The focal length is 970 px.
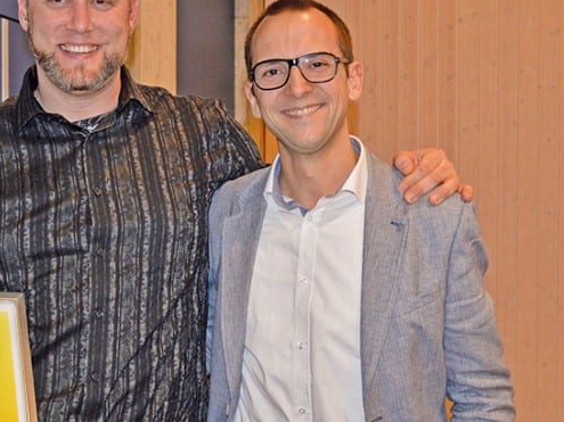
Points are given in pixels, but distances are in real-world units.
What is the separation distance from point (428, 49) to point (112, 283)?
4.31 metres

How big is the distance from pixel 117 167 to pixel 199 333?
0.43 metres

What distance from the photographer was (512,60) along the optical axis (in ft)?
19.4

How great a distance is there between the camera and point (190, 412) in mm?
2169

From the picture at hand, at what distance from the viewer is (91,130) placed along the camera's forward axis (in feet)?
7.20

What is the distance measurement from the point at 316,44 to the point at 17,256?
0.78 m

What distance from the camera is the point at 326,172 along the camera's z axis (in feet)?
6.63

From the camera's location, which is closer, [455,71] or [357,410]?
[357,410]

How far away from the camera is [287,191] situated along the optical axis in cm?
206

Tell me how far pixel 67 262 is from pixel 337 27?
76 centimetres

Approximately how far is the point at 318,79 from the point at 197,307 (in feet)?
1.97

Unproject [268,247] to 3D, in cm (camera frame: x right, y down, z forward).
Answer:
(-3, 8, 203)

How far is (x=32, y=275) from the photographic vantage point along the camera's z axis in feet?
6.80

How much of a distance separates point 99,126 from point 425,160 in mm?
739

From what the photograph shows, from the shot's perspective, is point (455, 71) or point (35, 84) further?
point (455, 71)

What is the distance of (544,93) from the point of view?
5853 millimetres

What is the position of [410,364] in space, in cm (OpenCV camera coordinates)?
(25, 30, 187)

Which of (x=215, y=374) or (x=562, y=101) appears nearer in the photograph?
(x=215, y=374)

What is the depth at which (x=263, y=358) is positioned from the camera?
1.97 meters

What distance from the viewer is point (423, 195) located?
1.97 m

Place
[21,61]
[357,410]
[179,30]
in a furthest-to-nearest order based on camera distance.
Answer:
[179,30]
[21,61]
[357,410]

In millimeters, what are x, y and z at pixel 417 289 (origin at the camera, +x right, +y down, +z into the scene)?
(262, 153, 1895)

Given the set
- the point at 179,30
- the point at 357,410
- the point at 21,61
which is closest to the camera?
the point at 357,410
